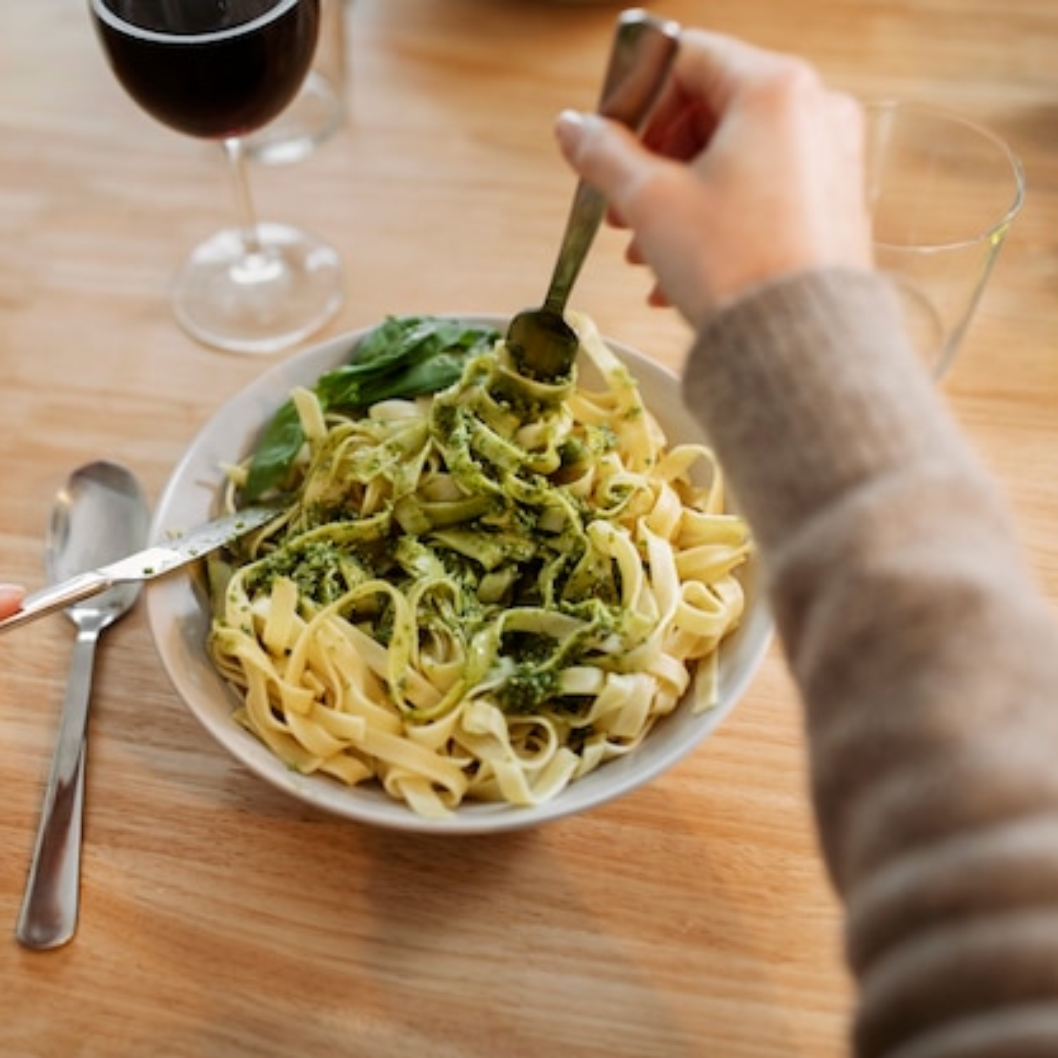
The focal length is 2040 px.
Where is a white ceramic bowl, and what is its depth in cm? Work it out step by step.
Position in the image: (369, 800)
Opposite edges: (156, 536), (719, 719)
Apparent span = √((719 - 156)² + (719 - 536)²) = 592 px
Actual span ≈ 21.5 cm
Distance from the camera = focal length × actual span / apparent span = 2040 × 21.5 / 592 = 74.1 cm
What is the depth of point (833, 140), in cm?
63.6
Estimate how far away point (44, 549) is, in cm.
84.2
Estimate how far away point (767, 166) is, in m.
0.63
